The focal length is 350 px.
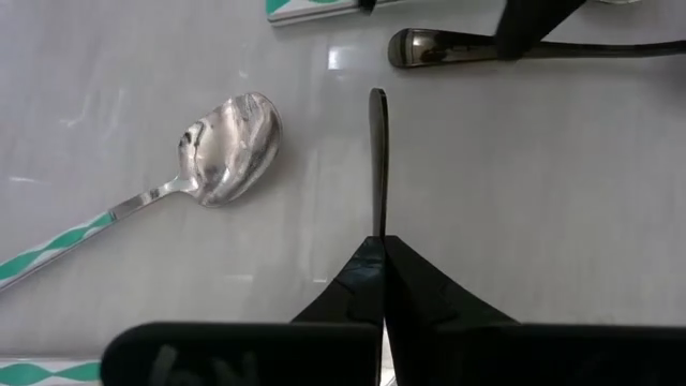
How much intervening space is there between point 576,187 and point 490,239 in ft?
0.13

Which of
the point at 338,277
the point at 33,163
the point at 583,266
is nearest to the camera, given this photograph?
the point at 338,277

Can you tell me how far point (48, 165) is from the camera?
14.9cm

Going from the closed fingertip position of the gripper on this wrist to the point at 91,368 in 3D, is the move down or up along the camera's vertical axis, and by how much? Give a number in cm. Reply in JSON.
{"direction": "down", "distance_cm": 4.5}

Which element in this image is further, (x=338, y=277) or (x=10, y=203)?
(x=10, y=203)

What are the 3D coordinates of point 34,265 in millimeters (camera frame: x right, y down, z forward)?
(-124, 28, 137)

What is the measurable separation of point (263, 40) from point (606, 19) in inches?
5.62

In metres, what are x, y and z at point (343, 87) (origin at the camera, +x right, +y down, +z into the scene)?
(-0.001, -0.045, 0.145)

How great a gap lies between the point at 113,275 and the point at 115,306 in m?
0.01

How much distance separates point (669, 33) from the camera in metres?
0.14

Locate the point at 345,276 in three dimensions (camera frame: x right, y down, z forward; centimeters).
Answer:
(0.0, 1.8, 7.7)

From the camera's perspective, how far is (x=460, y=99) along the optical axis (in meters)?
0.14

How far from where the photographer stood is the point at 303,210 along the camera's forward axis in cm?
13.8

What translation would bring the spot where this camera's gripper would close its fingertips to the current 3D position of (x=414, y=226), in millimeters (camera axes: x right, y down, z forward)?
(17, -7, 25)

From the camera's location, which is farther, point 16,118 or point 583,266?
point 16,118

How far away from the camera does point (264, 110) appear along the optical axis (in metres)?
0.13

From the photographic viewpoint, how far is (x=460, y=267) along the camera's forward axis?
13.1 centimetres

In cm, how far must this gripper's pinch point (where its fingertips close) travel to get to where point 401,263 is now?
2.6

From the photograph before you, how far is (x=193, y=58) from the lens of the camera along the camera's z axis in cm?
15.1

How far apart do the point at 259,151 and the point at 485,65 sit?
98 millimetres

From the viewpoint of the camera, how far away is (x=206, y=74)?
149 millimetres

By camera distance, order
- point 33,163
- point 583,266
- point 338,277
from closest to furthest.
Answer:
point 338,277 → point 583,266 → point 33,163

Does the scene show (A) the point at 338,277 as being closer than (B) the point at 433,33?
Yes

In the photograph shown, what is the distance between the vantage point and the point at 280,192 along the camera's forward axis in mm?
140

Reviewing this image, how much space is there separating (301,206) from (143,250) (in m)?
0.07

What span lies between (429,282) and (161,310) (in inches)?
4.50

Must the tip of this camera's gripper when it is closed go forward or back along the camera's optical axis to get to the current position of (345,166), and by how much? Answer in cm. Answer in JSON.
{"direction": "forward", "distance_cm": 3.0}
